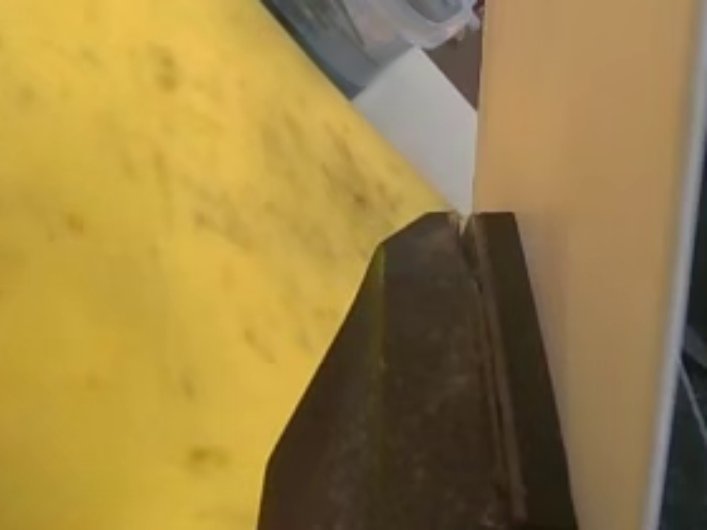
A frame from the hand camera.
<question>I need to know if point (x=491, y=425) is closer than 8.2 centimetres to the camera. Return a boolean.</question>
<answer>True</answer>
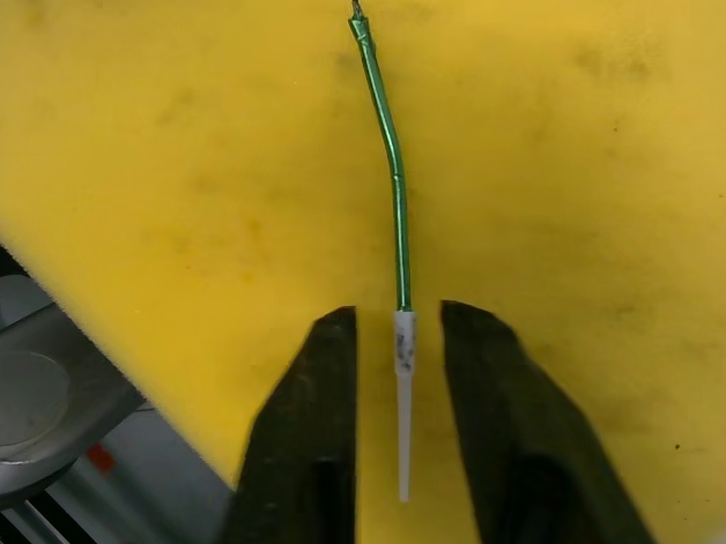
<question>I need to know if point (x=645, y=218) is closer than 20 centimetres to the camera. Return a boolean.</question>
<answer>True</answer>
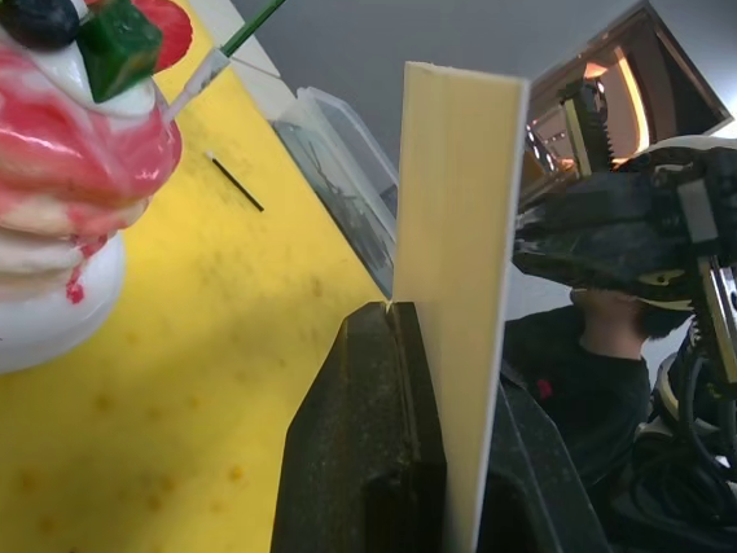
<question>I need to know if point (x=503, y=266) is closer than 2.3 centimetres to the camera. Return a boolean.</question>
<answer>False</answer>
